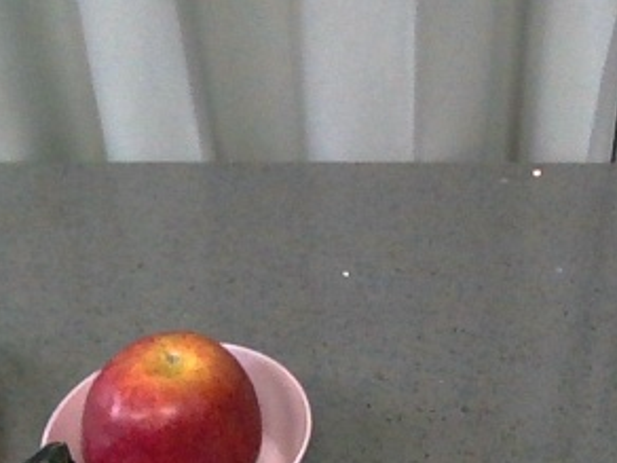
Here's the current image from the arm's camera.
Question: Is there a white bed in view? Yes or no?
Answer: No.

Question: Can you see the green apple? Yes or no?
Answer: No.

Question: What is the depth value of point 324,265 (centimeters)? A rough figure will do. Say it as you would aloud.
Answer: Fifty-eight centimetres.

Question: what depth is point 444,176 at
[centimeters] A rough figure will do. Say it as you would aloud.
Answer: Seventy centimetres.

